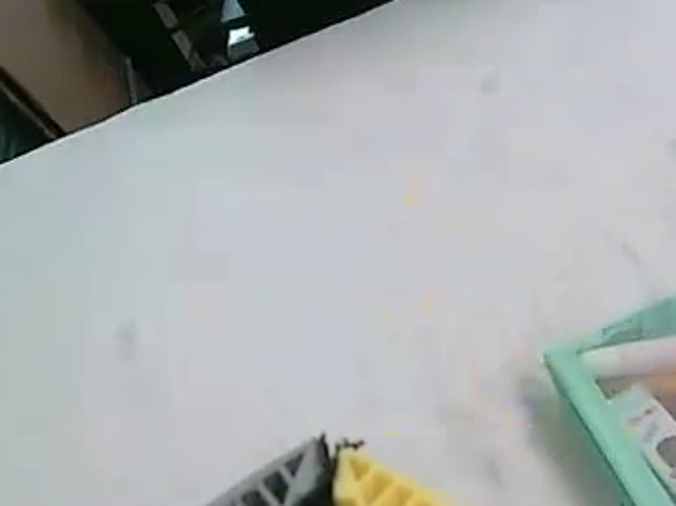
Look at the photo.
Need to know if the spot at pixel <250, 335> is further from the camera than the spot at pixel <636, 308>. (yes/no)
yes
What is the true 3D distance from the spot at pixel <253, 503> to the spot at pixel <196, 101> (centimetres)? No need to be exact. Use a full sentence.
Measured point to point, the spot at pixel <253, 503> and the spot at pixel <196, 101> are 49 centimeters apart.
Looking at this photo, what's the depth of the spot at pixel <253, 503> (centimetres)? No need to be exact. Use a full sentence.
The spot at pixel <253, 503> lies at roughly 11 centimeters from the camera.
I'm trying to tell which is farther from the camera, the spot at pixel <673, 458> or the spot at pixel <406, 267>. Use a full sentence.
Of the spot at pixel <673, 458> and the spot at pixel <406, 267>, the one with the larger depth is the spot at pixel <406, 267>.
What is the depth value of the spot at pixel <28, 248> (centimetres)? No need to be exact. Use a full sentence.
Looking through the camera, the spot at pixel <28, 248> is about 54 centimeters away.
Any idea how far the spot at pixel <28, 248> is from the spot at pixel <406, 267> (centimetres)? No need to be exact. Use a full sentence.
The spot at pixel <28, 248> and the spot at pixel <406, 267> sit about 25 centimeters from each other.
